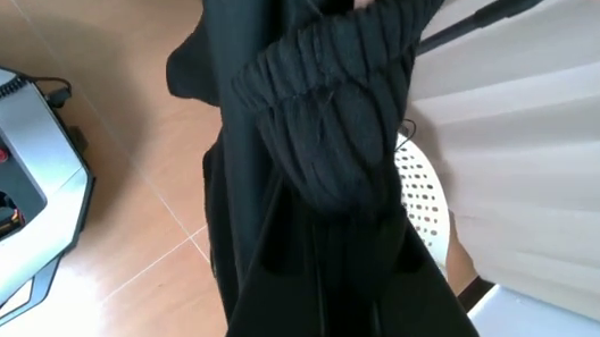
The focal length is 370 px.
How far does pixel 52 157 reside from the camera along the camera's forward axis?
2.498 ft

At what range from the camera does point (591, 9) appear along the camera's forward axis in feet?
2.150

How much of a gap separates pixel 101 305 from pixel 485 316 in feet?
4.268

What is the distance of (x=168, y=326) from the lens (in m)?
1.094

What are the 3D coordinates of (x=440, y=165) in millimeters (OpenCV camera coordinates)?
(490, -12, 1271)

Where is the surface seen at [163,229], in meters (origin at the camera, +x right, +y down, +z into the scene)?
(-0.409, 0.184, 1.084)

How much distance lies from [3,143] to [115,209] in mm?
351

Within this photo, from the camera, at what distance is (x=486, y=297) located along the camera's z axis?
1395 millimetres

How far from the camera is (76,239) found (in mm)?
795

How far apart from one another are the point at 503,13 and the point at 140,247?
1038mm

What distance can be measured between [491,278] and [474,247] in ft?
0.554

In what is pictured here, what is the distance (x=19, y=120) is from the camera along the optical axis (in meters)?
0.738

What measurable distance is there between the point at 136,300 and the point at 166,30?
31.79 inches

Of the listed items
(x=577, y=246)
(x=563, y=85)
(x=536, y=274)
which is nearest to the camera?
(x=563, y=85)

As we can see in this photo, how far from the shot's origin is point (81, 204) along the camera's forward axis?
2.574 ft

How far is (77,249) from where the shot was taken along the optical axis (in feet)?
3.269

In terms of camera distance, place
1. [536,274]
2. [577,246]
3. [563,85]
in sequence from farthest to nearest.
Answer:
[536,274] > [577,246] > [563,85]

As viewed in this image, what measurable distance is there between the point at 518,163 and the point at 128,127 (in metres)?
1.087

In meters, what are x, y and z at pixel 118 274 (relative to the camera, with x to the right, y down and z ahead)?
(-0.525, 0.306, 1.043)

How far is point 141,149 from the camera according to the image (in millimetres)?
1060

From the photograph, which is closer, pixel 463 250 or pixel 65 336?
pixel 65 336

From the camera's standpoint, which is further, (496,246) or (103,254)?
(496,246)
